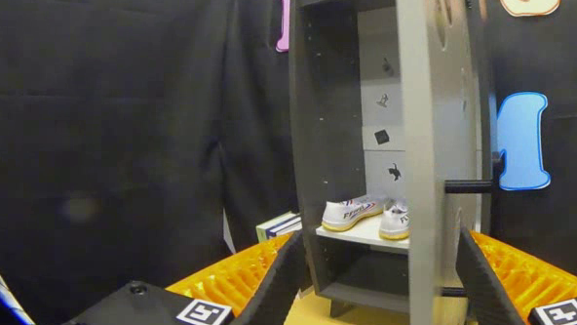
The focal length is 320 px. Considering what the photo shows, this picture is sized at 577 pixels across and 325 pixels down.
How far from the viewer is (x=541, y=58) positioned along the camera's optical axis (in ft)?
1.966

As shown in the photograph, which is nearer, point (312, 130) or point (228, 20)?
point (312, 130)

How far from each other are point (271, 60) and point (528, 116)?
3.114 ft

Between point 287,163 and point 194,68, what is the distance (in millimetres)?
594

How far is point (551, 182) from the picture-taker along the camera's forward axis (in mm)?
641

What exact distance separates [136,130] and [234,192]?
50.8 centimetres

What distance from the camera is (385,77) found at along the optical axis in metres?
0.783

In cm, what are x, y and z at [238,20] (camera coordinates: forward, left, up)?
(128.7, 26.2, 69.5)

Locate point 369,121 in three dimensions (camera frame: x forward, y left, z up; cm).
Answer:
(83.0, -21.7, 12.5)

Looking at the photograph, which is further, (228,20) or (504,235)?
(228,20)

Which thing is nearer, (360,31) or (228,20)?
(360,31)

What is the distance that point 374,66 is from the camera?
0.798 meters

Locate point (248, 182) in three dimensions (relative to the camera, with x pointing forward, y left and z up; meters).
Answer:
(1.349, 0.174, -0.096)

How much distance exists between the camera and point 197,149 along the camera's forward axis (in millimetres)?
1304

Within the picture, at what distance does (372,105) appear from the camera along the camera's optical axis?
81.9 centimetres

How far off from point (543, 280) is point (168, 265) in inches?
53.32

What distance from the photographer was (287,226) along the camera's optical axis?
2.875ft

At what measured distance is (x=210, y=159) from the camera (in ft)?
4.413

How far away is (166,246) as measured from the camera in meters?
1.206

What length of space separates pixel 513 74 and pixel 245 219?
1197mm

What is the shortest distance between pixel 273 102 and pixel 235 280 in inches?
45.22
